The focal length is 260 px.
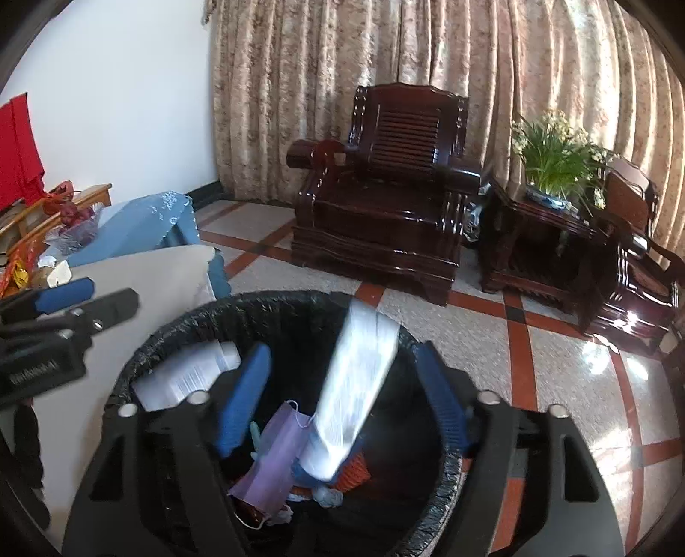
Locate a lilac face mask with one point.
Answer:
(274,463)

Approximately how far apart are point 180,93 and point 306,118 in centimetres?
123.8

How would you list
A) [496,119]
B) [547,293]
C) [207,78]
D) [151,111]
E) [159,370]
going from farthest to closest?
[207,78], [151,111], [496,119], [547,293], [159,370]

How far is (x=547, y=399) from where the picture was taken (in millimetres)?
651

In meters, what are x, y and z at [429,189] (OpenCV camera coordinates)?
(0.485, -0.517, 1.369)

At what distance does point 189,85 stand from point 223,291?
229.5cm

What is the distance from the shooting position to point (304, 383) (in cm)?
33.7

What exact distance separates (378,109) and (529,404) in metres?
1.666

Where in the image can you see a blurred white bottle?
(355, 386)

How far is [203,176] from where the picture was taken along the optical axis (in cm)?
215.0

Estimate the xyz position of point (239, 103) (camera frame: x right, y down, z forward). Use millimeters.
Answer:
(-858, -1453, 1663)

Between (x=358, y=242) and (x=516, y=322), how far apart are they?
0.803 meters

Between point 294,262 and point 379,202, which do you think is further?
point 294,262

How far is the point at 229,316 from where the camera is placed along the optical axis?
0.957ft

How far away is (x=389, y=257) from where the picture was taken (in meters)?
1.075

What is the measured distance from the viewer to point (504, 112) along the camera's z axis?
112.2cm

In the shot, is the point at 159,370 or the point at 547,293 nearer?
the point at 159,370

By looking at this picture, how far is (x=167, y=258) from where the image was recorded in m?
0.434

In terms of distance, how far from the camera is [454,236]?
0.936 m
